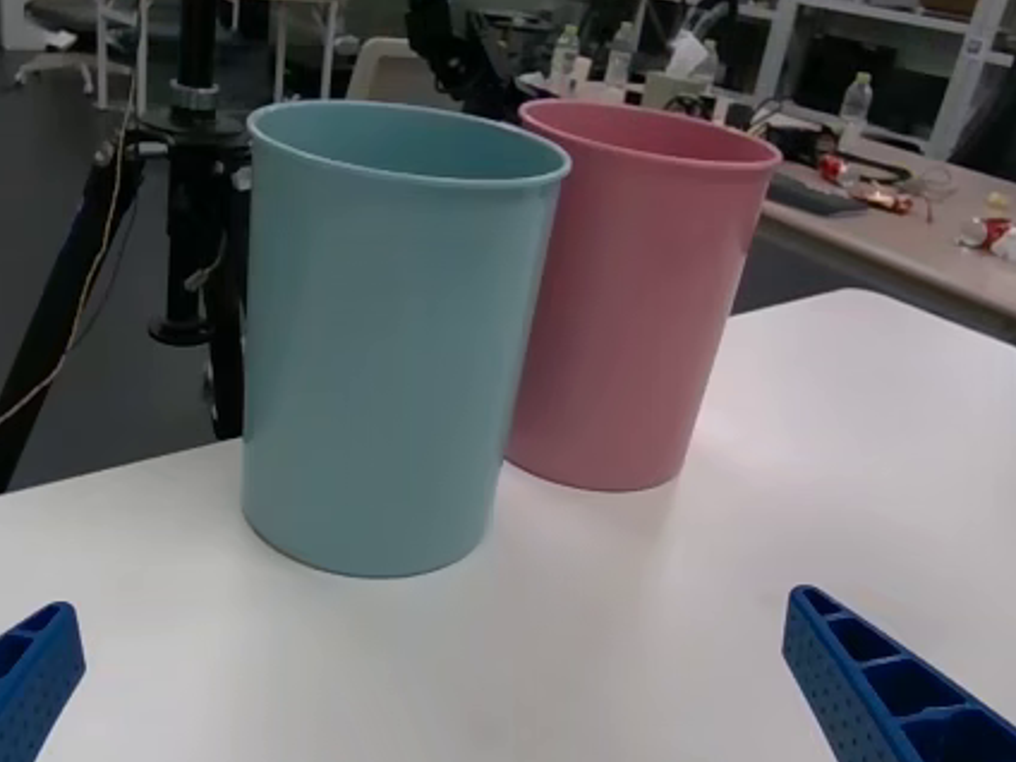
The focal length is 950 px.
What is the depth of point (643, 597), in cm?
52.2
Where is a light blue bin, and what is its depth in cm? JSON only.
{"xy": [391, 300], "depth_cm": 43.1}
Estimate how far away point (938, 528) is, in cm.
63.1
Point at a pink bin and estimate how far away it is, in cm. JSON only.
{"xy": [648, 248], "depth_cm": 53.8}
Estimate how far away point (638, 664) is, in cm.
47.3
